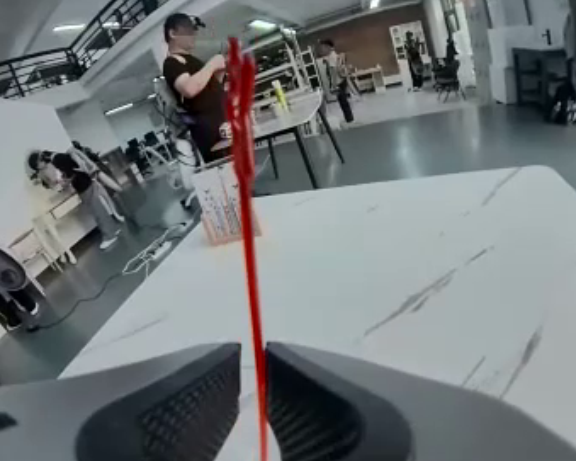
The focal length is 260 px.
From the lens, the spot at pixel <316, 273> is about 0.34 m away.
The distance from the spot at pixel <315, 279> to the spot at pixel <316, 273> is 0.01 m.
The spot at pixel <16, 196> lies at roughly 2.13 m from the camera.
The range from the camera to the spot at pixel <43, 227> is 2.44 m.
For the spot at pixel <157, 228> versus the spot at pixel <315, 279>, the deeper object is the spot at pixel <157, 228>.
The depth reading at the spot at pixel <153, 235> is 2.57 m.
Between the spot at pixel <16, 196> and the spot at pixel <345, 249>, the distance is 3.89 m.
